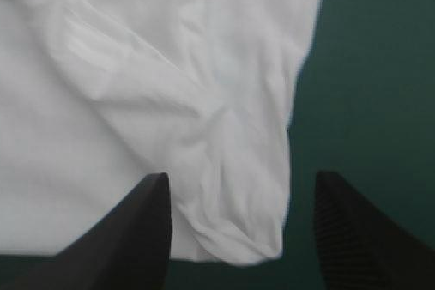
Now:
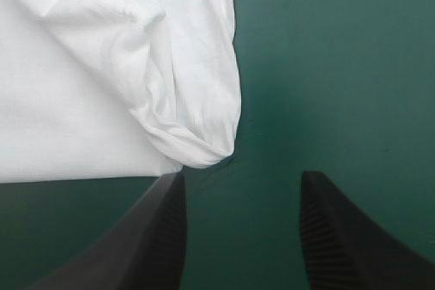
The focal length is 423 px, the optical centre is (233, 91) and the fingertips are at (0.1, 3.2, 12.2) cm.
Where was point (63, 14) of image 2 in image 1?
[117, 99]
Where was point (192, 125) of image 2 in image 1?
[236, 215]
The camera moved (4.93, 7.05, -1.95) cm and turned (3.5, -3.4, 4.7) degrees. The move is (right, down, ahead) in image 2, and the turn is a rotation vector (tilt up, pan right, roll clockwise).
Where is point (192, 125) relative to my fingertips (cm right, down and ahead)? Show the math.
Match in image 1: (236, 215)
Lens distortion: small
With the camera's turn undone = (236, 215) rotated by (-3.5, 3.4, -4.7) degrees = (273, 242)
Shift in y = 242 - 125 = 117 px
Pixels from centre = 242 - 91 = 151 px
Depth = (focal length · move down - pixels from centre · move ahead) / shift = (423 · 7.05 - 151 · (-1.95)) / 117 = (2982.15 - (-294.45)) / 117 = 3276.6 / 117 = 28.0 cm
Right of the camera = (x - centre x) · depth / focal length = (192 - 233) · 28.0 / 423 = -2.7 cm
Down from the camera = (y - centre y) · depth / focal length = (125 - 91) · 28.0 / 423 = 2.3 cm
From the fingertips = (right, down, depth) - fingertips = (-2.7, 2.3, 28.0) - (0.1, 3.2, 12.2) = (-2.8, -0.9, 15.8) cm
Between the fingers? no
